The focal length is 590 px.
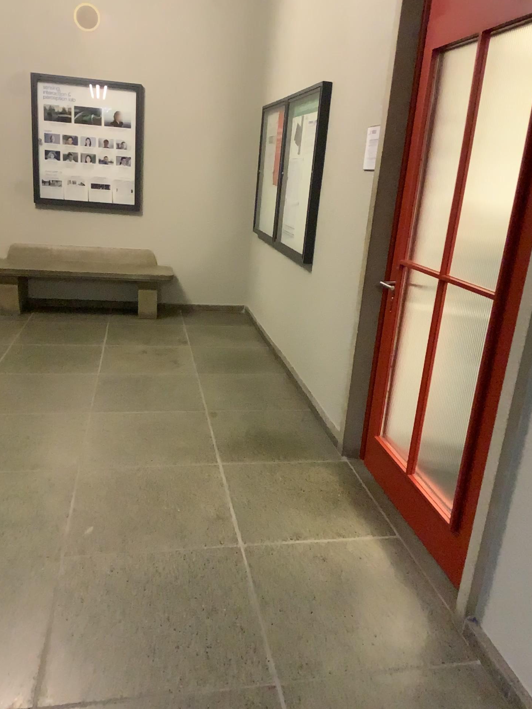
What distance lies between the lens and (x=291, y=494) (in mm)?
2810

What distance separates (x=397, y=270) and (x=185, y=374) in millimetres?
1994

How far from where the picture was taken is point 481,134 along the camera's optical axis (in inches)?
86.0

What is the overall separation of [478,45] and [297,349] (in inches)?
98.2

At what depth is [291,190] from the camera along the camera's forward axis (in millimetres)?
4468

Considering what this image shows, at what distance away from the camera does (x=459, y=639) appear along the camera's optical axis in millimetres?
2000

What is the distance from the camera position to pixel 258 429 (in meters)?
3.46

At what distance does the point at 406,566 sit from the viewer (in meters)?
2.34

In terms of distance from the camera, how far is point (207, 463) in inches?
119

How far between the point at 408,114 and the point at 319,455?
5.81ft

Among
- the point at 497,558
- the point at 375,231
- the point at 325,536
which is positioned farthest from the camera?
the point at 375,231

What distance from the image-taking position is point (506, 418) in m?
1.79

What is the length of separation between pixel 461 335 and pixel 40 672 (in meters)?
1.87

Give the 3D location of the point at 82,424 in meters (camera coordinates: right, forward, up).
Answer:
(-1.04, 3.33, -0.40)

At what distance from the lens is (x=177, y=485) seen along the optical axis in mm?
2797

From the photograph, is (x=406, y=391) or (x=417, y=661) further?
(x=406, y=391)

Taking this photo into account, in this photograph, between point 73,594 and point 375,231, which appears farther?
point 375,231

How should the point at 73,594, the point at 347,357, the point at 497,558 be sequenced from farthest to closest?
the point at 347,357 > the point at 73,594 > the point at 497,558

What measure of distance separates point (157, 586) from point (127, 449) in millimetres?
1076

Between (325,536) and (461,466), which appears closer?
(461,466)

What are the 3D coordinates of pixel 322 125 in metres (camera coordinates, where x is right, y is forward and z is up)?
(0.36, 3.76, 1.47)

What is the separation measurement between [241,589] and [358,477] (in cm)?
106

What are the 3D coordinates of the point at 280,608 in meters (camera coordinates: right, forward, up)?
(0.05, 2.07, -0.89)
